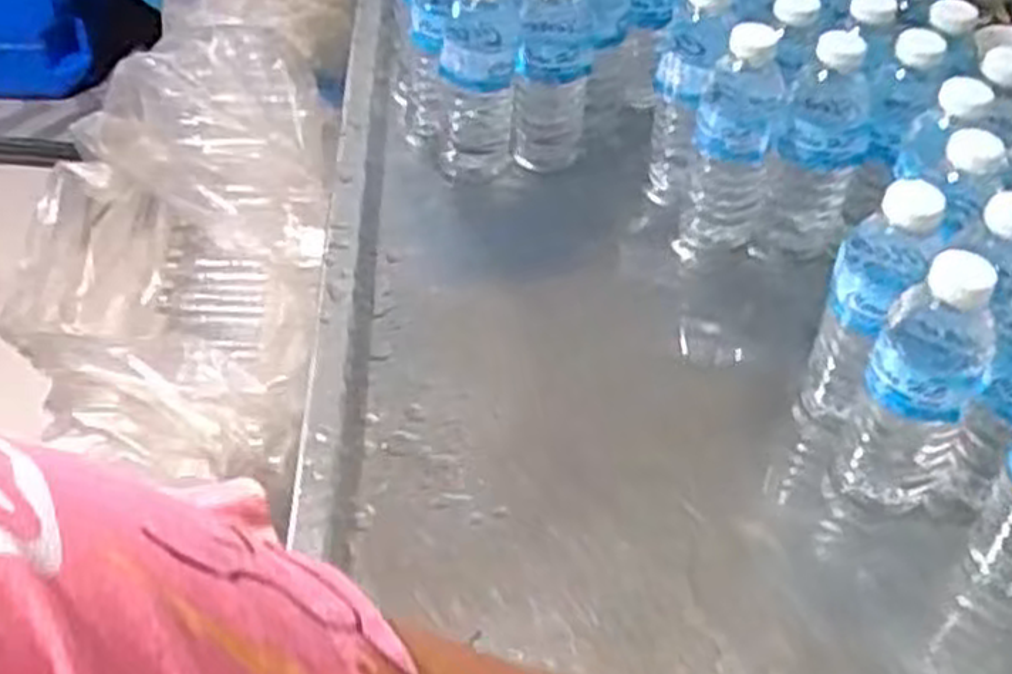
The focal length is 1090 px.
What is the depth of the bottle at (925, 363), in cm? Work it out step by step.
Opposite edges: (971, 251), (870, 507)
Real size ~ 15.2 cm
Size in pixels = sqrt((971 - 870)**2 + (507 - 251)**2) = 275 px
Distance from the camera = focal length * real size / size in pixels = 1090 * 15.2 / 275 = 60.2 cm
